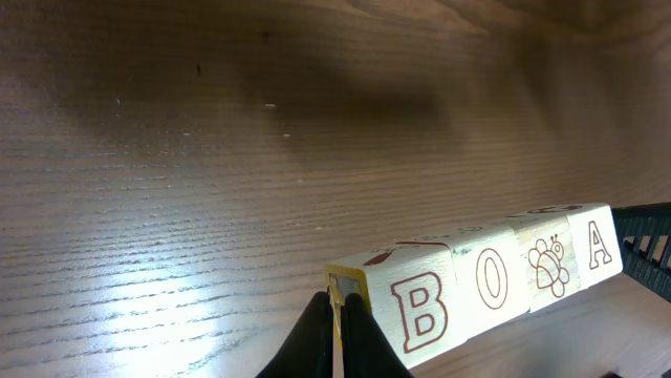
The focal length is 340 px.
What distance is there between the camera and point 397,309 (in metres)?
0.095

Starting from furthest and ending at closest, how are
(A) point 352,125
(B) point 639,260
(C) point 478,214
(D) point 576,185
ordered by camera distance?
(D) point 576,185, (C) point 478,214, (A) point 352,125, (B) point 639,260

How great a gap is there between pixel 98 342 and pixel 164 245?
0.055 meters

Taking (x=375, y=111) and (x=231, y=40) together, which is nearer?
(x=231, y=40)

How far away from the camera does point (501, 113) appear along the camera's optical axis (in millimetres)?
259

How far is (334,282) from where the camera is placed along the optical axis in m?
0.108

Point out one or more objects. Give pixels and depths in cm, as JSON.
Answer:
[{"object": "blocks", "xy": [493, 282], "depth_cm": 11.2}]

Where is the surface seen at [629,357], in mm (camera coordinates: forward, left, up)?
(455, -393, -226)

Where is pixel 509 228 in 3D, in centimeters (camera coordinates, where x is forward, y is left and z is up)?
(12.2, -6.1, -1.4)

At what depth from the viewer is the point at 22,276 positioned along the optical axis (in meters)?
0.144

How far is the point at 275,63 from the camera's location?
0.576 feet

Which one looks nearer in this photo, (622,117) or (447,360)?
(447,360)

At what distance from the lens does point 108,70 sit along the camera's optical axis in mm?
145

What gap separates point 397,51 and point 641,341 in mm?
544

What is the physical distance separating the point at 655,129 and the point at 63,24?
525 millimetres

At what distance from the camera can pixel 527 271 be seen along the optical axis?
0.120m

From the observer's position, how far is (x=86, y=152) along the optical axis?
0.146m

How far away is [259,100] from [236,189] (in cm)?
4.8
